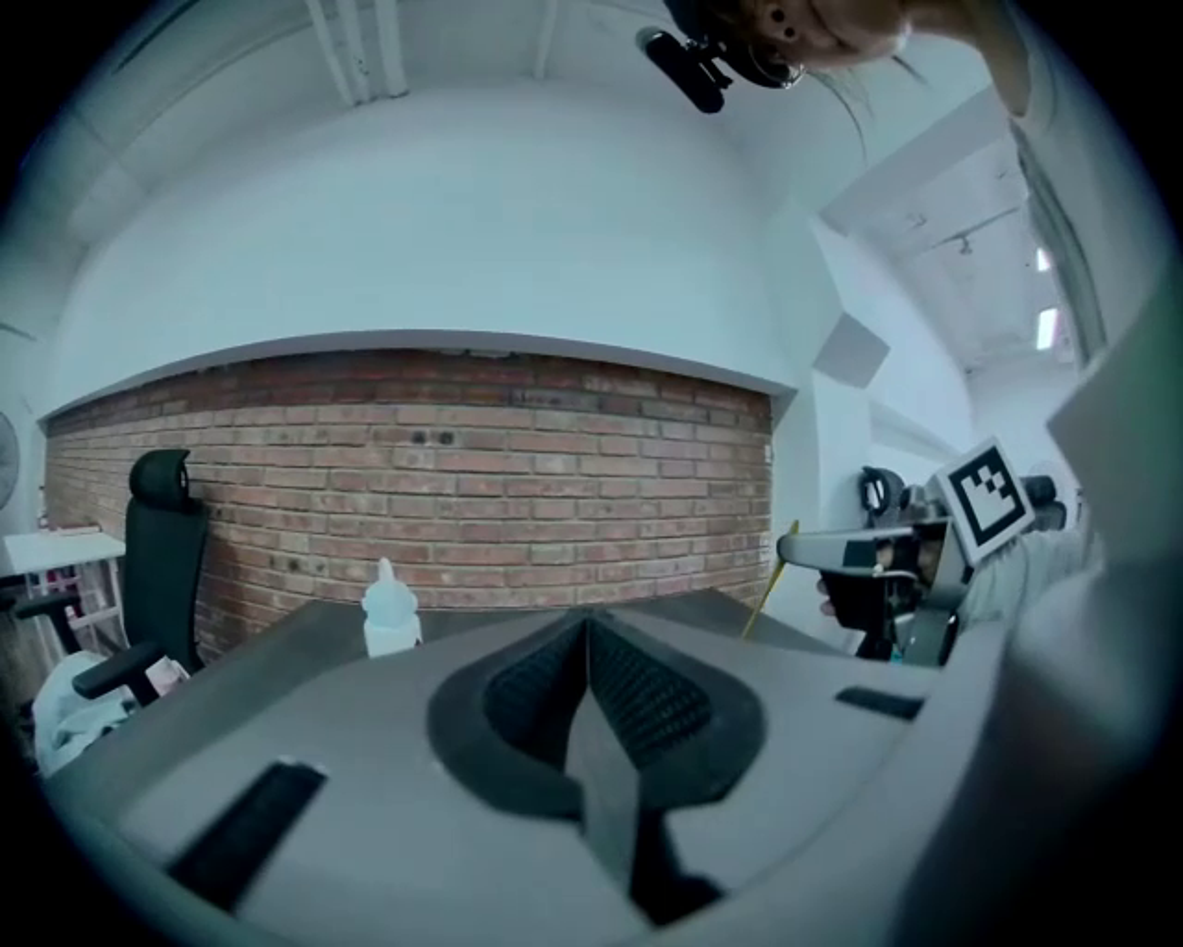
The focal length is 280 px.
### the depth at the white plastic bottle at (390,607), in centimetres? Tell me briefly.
The camera is 32.5 cm from the white plastic bottle at (390,607).

